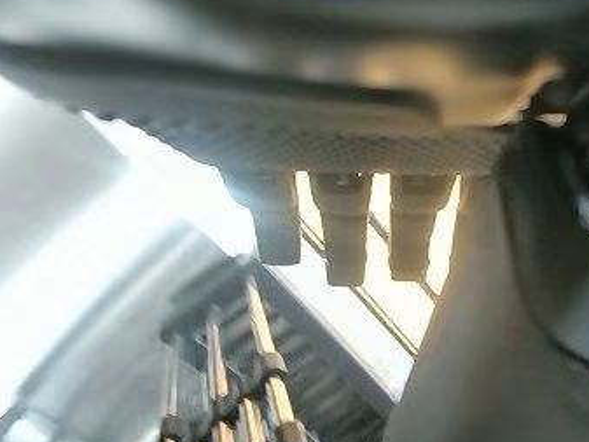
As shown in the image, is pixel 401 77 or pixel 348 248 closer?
pixel 401 77

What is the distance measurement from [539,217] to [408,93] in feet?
0.063

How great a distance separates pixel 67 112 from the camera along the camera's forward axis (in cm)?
38.7

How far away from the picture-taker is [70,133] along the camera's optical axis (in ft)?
1.280

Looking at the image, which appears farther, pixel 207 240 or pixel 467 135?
pixel 207 240

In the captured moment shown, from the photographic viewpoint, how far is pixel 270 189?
11.4cm

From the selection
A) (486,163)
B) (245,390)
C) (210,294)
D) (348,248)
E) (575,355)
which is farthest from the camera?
(210,294)

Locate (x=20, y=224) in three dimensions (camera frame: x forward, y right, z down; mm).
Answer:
(406, -177, 7)

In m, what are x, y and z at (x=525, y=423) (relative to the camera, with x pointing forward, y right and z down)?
(0.053, 0.025, 0.022)

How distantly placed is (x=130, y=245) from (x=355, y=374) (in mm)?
198

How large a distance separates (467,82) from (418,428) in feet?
0.141

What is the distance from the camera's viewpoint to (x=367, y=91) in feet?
0.192

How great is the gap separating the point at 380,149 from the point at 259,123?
0.61 inches

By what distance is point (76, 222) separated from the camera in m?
0.405

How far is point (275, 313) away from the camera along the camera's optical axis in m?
0.417

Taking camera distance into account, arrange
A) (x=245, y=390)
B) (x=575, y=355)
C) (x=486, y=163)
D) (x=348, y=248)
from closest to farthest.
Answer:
(x=575, y=355)
(x=486, y=163)
(x=348, y=248)
(x=245, y=390)

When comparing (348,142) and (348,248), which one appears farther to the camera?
(348,248)

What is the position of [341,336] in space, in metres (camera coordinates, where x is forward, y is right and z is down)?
(0.450, 0.039, 0.098)

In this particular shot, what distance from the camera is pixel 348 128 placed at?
6.8 cm

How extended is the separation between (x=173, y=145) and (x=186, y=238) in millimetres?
333

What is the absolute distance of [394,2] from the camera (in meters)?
0.050

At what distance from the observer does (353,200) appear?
0.375 feet

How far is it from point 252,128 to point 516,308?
0.040m
